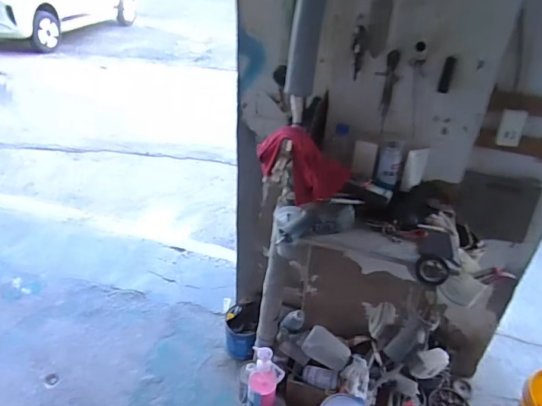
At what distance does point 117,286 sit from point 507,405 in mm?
1718

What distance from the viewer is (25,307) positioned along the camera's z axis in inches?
74.19

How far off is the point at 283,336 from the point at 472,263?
74.8 centimetres

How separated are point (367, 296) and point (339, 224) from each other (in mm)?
529

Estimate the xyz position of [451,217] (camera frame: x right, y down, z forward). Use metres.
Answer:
(0.500, 0.040, 1.165)

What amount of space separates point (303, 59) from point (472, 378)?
4.733 ft

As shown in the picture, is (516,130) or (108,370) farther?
(108,370)

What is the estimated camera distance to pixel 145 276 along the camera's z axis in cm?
209.9

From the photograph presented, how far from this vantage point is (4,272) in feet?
6.916

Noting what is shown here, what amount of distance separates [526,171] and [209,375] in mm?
1280

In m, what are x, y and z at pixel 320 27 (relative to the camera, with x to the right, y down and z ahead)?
(0.116, -0.415, 1.007)

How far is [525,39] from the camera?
106.4 centimetres

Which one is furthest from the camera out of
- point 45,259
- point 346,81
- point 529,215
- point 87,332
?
point 45,259

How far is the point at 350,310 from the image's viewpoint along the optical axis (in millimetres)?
1516

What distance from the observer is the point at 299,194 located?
3.499 feet

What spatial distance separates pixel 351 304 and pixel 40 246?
5.566 ft

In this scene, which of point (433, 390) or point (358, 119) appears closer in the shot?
point (358, 119)

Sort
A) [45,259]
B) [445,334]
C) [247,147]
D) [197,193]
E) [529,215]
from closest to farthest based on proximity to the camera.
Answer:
[529,215] → [247,147] → [445,334] → [45,259] → [197,193]

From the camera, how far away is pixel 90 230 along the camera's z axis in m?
2.414

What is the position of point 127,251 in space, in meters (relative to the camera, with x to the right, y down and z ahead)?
(-0.752, 0.254, 2.276)

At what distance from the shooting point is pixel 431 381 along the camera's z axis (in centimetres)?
153.9

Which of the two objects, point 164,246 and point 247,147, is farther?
point 164,246

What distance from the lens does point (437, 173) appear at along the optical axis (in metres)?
1.152
